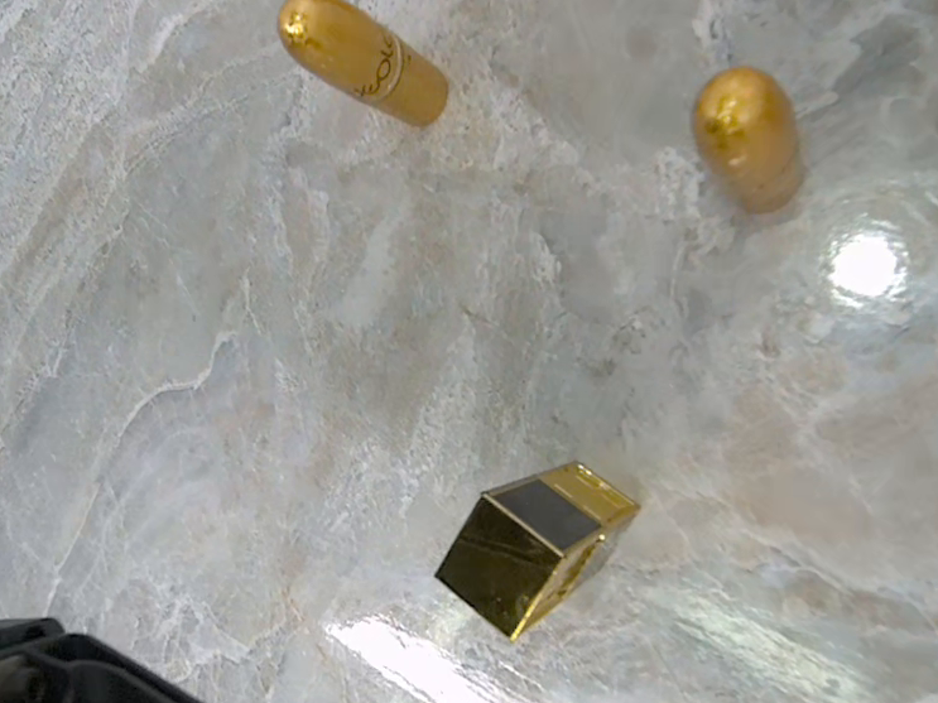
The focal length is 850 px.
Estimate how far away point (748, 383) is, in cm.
22.6
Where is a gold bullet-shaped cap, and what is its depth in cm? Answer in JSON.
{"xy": [741, 107], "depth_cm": 15.7}
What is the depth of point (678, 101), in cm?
23.0
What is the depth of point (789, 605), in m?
0.224
